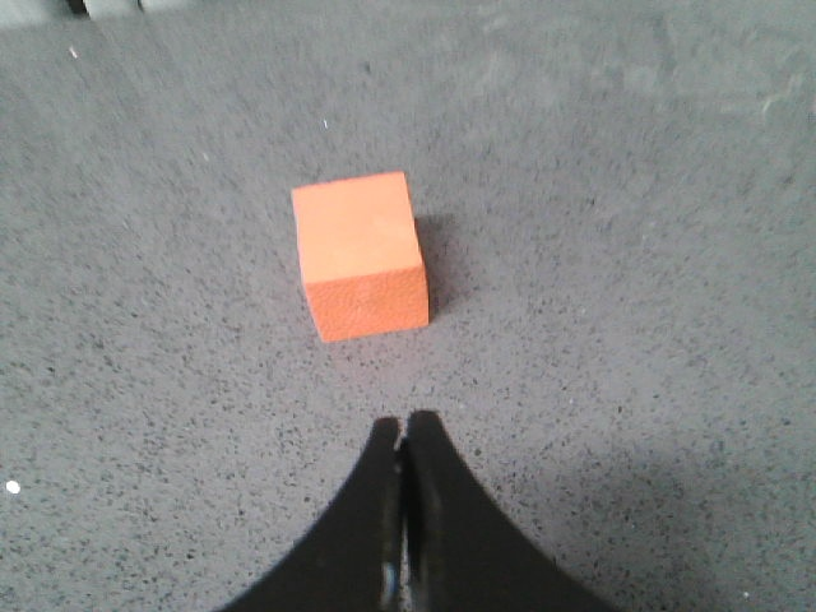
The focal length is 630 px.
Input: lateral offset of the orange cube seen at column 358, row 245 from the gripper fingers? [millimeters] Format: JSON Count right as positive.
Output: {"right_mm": -26}
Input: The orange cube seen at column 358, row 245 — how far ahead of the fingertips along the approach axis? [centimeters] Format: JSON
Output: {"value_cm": 19.3}
